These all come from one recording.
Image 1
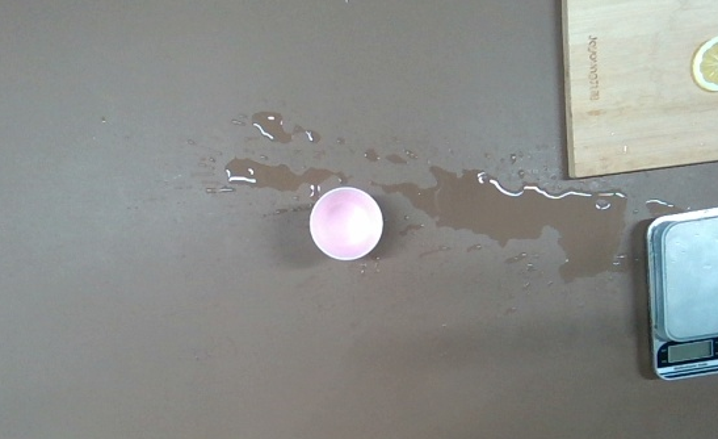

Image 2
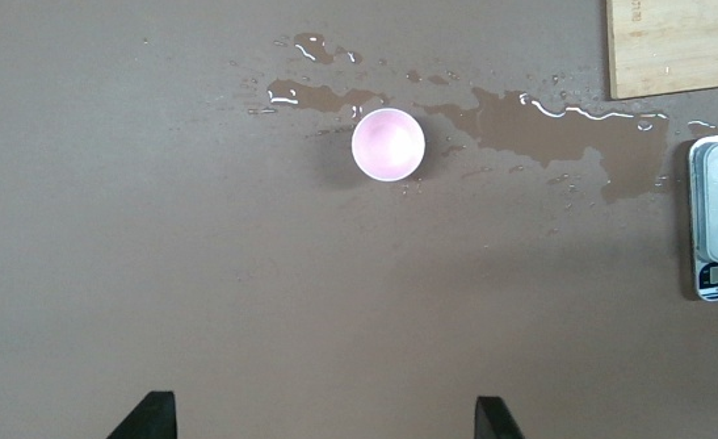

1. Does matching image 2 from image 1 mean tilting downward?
yes
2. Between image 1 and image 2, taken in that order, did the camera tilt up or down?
down
